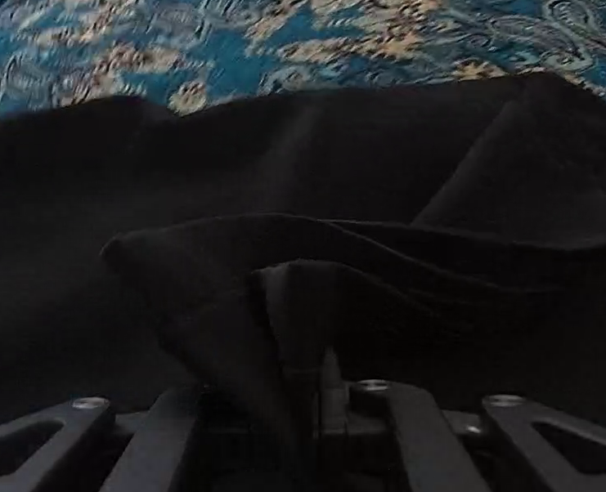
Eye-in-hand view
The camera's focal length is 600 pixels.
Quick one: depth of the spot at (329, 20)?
Approx. 367 mm.

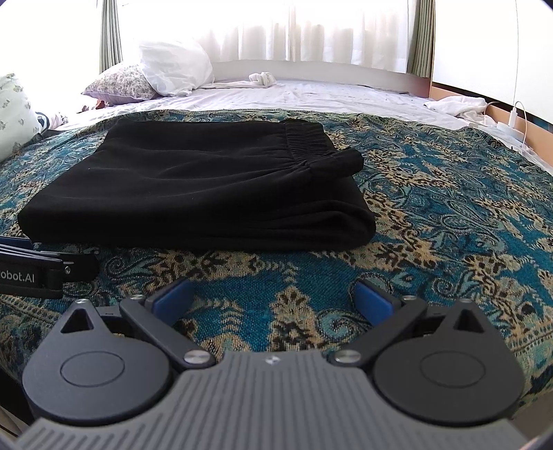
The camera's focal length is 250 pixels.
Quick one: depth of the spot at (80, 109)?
Approx. 1198 mm.

